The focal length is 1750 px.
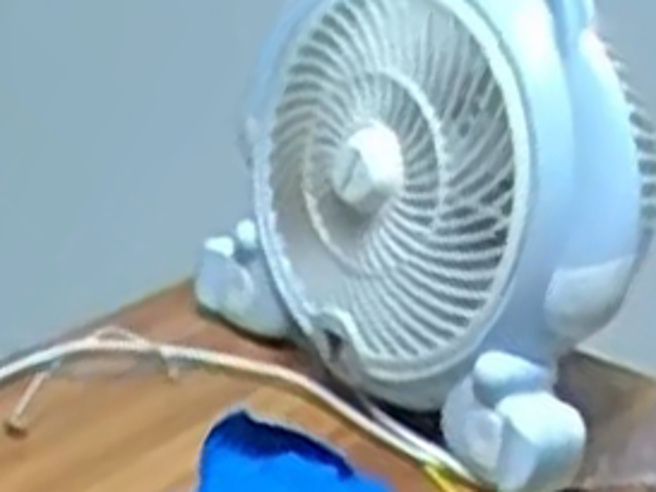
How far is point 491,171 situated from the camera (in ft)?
2.731

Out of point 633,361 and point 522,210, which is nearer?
point 522,210

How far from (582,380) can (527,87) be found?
0.238m

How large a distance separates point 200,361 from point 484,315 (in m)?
0.172

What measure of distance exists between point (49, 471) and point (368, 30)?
26.8 cm

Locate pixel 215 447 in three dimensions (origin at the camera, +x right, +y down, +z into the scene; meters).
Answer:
(-0.048, 0.086, 0.752)

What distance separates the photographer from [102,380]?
35.87 inches

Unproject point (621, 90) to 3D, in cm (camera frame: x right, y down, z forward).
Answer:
(13.8, -7.4, 82.1)

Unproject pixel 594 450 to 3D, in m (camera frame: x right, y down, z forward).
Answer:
(0.128, 0.098, 0.844)

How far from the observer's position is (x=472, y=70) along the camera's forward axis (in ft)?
2.758

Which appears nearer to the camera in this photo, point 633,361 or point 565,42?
point 565,42

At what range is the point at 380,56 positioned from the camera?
2.870 ft

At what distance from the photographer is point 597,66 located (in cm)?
82.0

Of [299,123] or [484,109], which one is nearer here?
[484,109]

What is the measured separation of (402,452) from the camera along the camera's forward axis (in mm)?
862

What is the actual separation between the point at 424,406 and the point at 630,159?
0.529 feet

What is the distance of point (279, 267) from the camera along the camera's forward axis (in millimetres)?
932

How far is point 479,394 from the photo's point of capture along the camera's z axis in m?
0.830

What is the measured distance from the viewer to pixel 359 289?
88.2 cm

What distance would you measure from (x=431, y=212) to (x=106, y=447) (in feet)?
0.632
